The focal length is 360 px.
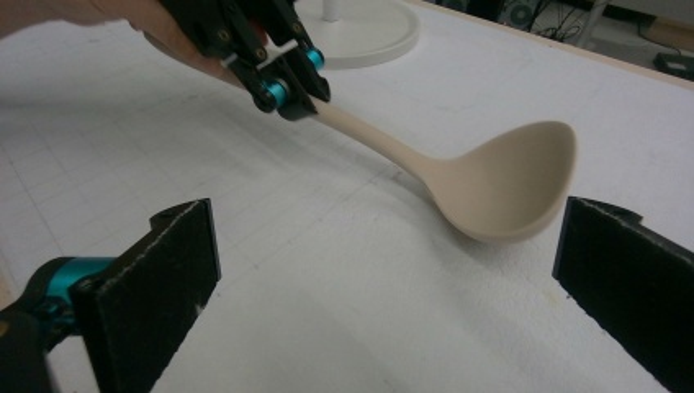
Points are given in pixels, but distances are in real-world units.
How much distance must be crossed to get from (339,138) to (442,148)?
79 millimetres

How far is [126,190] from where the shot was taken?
0.764ft

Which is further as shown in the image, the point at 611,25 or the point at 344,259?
the point at 611,25

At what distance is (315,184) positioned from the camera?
0.787ft

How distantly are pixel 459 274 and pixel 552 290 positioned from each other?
4.8cm

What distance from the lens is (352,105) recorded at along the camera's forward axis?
0.308m

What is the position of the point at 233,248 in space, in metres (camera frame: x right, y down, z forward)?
(-0.064, 0.030, 0.202)

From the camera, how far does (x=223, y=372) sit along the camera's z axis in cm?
15.5

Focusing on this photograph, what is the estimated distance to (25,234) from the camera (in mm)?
207

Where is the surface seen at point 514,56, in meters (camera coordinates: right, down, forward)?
(0.180, -0.149, 0.379)

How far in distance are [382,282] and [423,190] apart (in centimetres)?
7.7

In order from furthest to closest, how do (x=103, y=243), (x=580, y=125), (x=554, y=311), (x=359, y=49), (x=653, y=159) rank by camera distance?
(x=359, y=49), (x=580, y=125), (x=653, y=159), (x=103, y=243), (x=554, y=311)

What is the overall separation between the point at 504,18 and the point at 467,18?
1.375 m

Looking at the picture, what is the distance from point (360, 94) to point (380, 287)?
0.195 meters

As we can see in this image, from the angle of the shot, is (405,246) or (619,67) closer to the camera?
(405,246)

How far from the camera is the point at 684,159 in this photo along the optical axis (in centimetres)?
26.3

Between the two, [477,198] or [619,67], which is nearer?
[477,198]

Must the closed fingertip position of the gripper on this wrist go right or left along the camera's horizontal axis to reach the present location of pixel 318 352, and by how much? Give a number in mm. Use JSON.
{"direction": "left", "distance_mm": 22}

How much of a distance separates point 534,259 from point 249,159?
0.637 ft

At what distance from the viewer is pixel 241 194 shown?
23.2 cm

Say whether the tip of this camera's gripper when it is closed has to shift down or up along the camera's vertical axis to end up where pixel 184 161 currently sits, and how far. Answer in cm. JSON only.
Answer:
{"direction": "up", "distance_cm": 3.1}

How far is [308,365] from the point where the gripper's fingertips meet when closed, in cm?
8.6

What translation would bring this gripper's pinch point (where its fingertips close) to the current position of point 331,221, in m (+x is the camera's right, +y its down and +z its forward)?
(-0.018, 0.009, 0.105)

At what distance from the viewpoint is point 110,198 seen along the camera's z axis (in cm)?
22.7

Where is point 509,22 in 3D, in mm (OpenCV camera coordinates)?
(731, -779, 1583)

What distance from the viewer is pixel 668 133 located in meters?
0.286

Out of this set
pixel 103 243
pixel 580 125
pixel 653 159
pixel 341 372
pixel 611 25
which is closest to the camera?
pixel 341 372
